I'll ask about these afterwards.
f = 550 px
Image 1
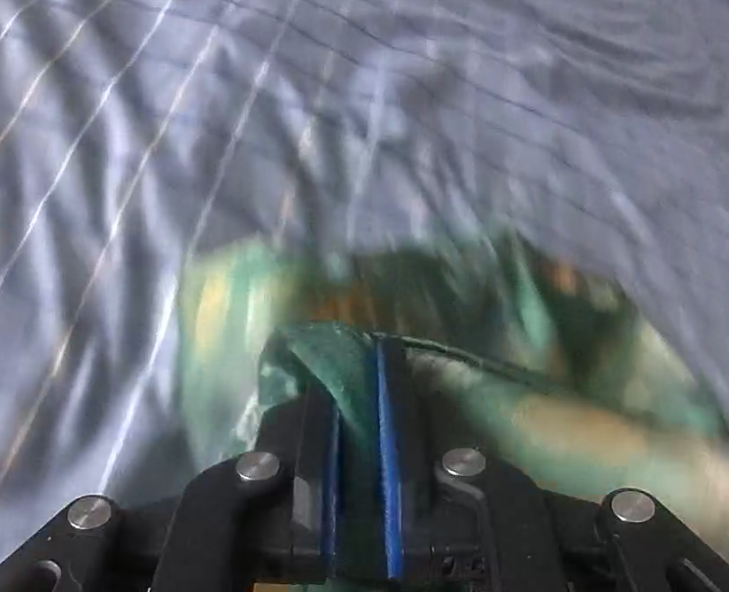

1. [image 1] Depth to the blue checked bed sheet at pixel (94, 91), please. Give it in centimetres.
The camera is 32.1 cm from the blue checked bed sheet at pixel (94, 91).
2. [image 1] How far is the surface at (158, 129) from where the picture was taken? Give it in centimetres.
That's 33.2 cm.
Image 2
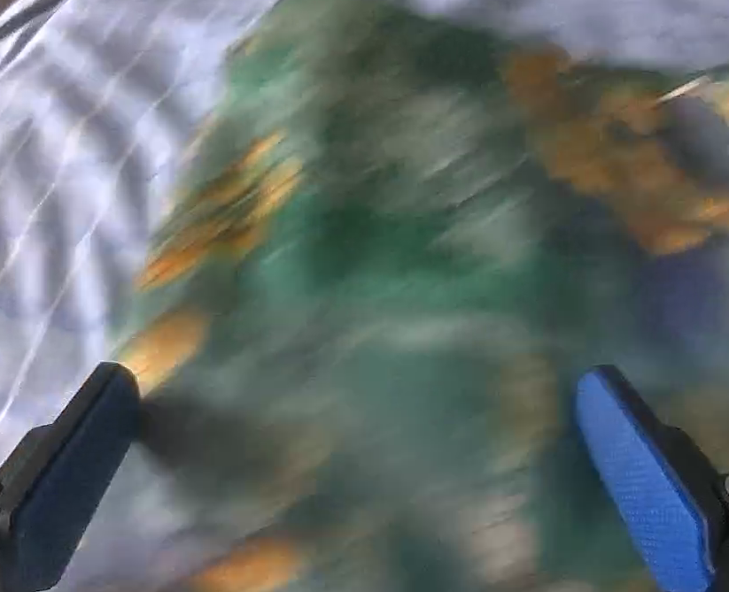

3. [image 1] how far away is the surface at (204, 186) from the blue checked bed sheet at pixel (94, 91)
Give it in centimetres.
10.7 cm
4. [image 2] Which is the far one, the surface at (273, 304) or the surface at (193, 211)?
The surface at (193, 211) is further away.
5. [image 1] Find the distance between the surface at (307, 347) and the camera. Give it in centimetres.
Close to 11.8 cm.
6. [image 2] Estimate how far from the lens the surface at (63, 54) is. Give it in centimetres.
Roughly 38.6 cm.
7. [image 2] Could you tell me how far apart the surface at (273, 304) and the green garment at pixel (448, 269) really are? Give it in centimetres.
It comes to 4.6 cm.
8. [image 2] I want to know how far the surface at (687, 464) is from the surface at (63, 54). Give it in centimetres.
About 49.7 cm apart.
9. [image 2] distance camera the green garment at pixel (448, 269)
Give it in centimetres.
Close to 14.1 cm.
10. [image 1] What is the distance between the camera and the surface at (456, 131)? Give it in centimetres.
Approximately 47.5 cm.
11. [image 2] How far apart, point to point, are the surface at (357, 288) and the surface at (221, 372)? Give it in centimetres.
Estimated: 3.8 cm.
